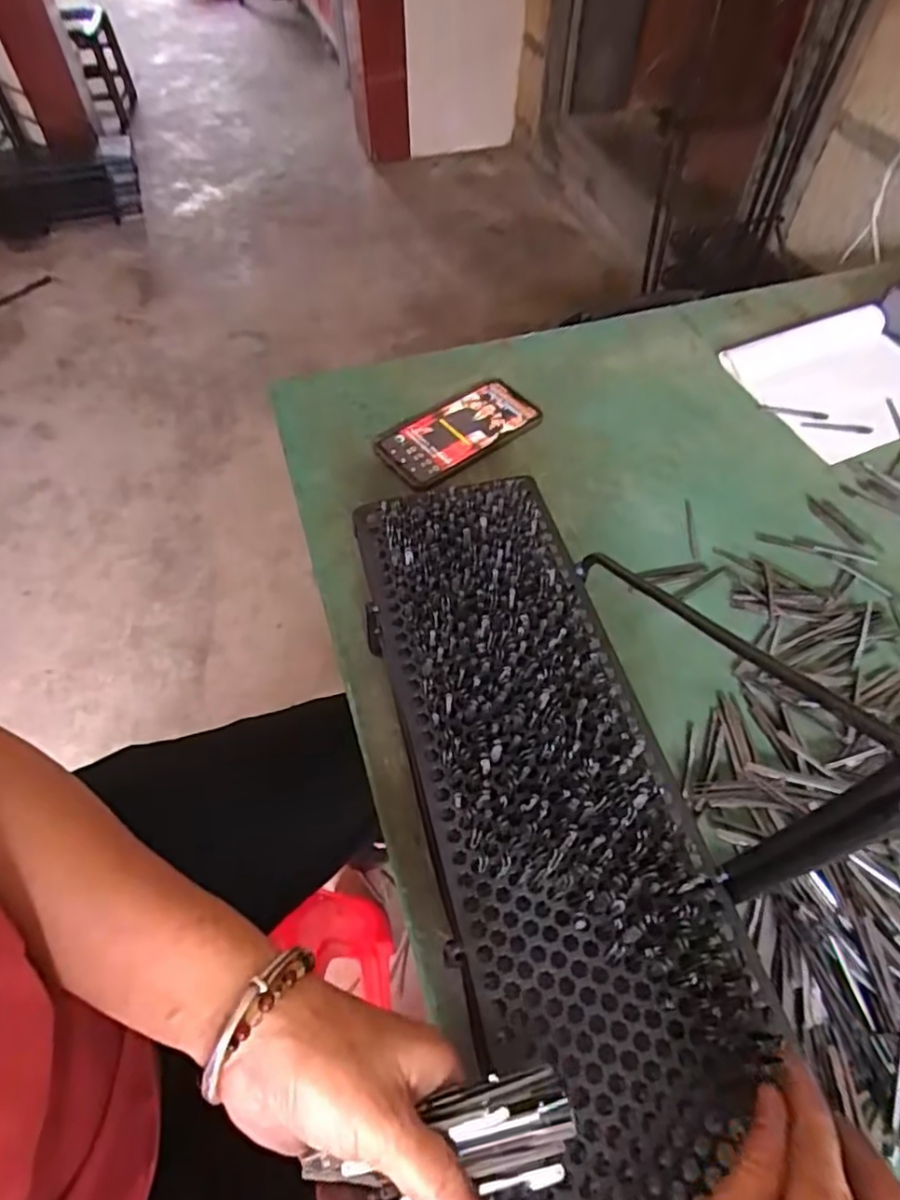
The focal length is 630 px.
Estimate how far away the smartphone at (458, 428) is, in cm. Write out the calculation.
Opposite edges: (391, 471), (526, 398)
True span parallel to the image plane: about 14.9 cm
Apparent span = sqrt((526 - 391)^2 + (471 - 398)^2) = 153 px
Depth = focal length * true span / apparent span = 630 * 14.9 / 153 = 61.4 cm
